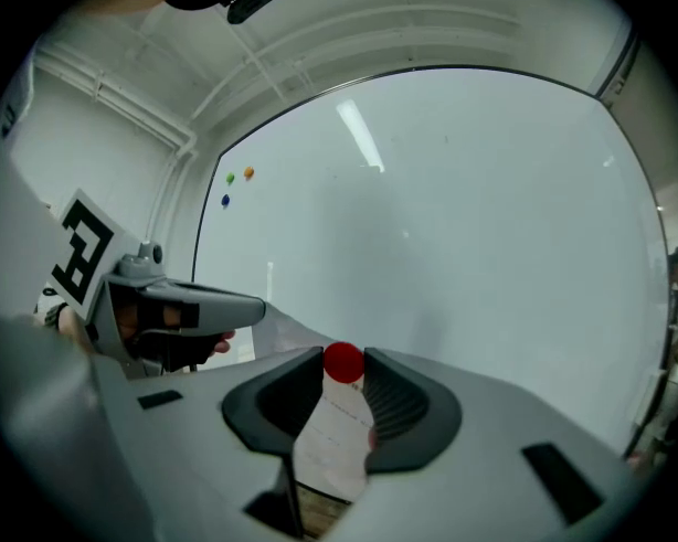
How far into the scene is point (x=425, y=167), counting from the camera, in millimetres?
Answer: 179 mm
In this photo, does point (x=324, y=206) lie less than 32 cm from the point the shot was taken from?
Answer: yes
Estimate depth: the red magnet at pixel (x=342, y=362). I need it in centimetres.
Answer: 9.9 cm
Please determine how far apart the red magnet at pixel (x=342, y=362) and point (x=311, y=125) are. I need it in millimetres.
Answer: 391 mm
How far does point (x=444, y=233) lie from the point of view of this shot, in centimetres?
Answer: 16.7 cm
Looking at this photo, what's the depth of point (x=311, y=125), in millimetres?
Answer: 266 mm
